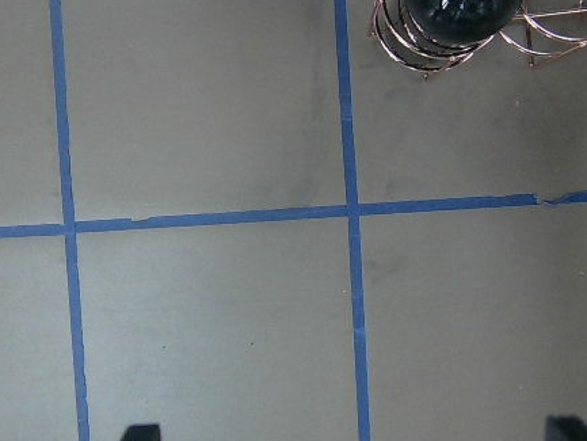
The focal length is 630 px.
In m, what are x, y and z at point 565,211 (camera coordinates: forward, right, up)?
(0.520, 0.228, 0.008)

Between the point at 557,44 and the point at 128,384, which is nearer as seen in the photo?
the point at 557,44

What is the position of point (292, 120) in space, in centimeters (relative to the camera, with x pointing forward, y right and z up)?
(52.8, -0.1, 8.5)

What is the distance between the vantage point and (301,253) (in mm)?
537

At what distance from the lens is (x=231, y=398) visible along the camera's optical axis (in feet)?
1.807

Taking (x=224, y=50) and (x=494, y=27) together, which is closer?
(x=494, y=27)

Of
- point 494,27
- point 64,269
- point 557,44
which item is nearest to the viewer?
point 494,27

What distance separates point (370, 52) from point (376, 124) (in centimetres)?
6.0

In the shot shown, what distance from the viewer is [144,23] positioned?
0.530 m

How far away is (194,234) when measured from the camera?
541 mm

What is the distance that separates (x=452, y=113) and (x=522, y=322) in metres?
0.187

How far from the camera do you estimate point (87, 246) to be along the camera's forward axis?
0.548 metres

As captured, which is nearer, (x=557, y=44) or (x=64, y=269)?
(x=557, y=44)

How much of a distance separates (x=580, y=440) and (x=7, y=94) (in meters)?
0.536

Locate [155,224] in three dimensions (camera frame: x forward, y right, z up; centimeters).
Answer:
(54.3, -11.9, -0.3)

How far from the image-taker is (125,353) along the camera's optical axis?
0.553 metres

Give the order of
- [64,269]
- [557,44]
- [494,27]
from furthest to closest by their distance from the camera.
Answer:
[64,269]
[557,44]
[494,27]

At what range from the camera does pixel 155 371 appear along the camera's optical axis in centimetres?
55.3

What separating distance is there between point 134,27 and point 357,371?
34.9 centimetres

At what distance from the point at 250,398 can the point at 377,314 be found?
0.133 metres

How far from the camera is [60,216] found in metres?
0.547

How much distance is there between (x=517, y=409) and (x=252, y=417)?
227mm

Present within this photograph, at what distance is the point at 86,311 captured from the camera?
1.813 ft
